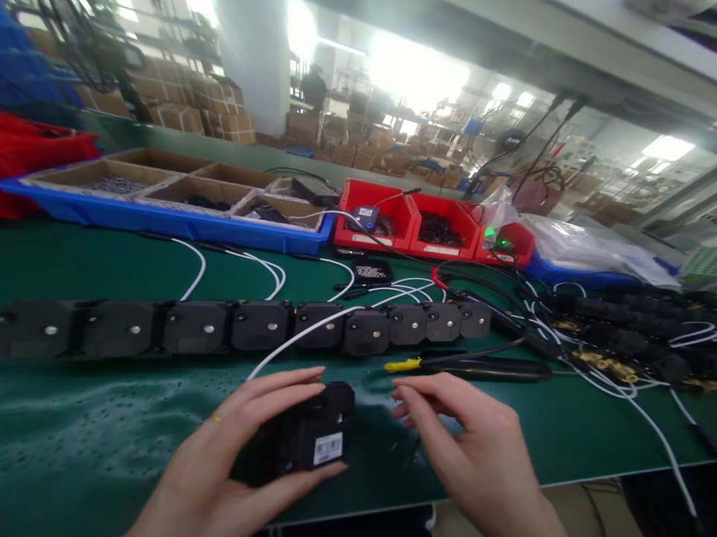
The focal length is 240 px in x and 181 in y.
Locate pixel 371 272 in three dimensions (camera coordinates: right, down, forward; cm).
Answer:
(2.5, 1.0, 45.5)

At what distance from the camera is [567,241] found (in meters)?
0.49

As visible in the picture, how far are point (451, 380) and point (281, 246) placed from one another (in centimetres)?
37.4

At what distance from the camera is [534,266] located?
542 mm

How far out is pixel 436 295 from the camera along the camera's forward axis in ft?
1.44

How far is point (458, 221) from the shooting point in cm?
57.4

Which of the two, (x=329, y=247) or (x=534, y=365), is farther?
(x=329, y=247)

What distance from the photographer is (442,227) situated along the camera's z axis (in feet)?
1.92

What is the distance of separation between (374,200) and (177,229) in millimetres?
394

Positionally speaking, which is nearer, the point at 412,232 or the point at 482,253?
the point at 412,232

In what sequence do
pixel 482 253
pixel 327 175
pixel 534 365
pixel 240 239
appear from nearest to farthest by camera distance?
pixel 534 365, pixel 240 239, pixel 482 253, pixel 327 175

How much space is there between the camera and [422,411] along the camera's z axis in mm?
169

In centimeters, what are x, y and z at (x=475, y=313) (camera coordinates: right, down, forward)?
(16.4, 8.4, 31.6)

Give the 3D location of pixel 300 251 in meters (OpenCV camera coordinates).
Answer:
(-0.104, -0.042, 0.443)

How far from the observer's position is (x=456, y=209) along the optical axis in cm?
59.2

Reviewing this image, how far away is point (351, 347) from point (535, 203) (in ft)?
3.60

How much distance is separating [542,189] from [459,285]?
0.84 metres

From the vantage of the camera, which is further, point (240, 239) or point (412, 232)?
point (412, 232)

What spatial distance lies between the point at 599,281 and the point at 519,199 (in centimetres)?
57.3

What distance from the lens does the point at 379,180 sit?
3.173 feet

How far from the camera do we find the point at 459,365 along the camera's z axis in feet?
0.98

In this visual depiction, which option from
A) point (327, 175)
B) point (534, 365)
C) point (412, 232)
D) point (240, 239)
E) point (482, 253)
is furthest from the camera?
point (327, 175)

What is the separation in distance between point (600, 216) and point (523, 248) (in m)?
0.78
